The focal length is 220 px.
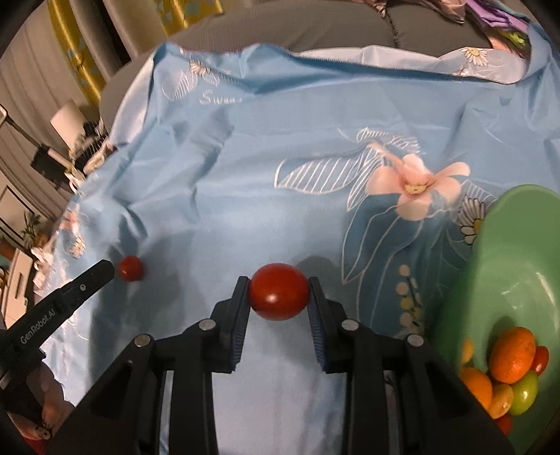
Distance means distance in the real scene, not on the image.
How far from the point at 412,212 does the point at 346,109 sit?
213mm

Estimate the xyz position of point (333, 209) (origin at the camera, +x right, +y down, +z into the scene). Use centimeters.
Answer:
(4.5, -1.5, 18.1)

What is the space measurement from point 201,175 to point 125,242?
12.0 centimetres

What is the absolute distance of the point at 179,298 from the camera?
0.179 metres

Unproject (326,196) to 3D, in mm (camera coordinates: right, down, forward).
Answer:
(39, -26, 182)

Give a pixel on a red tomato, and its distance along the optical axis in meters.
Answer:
(278,292), 0.102 meters

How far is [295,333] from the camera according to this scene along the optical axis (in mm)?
141

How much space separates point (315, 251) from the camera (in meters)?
0.171

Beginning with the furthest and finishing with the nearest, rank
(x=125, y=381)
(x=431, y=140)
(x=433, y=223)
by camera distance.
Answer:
(x=431, y=140)
(x=433, y=223)
(x=125, y=381)

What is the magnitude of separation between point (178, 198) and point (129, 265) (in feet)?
0.293

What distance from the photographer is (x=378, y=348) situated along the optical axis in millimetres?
68

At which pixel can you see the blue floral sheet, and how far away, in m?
[243,173], 0.198 m

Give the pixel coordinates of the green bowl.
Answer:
(512, 245)

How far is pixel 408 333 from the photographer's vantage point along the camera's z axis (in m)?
0.094

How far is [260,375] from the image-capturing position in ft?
0.423

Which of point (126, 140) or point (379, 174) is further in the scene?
point (126, 140)

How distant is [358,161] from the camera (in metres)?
0.172

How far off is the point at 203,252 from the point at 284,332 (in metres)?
0.107

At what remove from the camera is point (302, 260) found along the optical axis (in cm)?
17.1

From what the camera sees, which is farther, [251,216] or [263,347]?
[251,216]
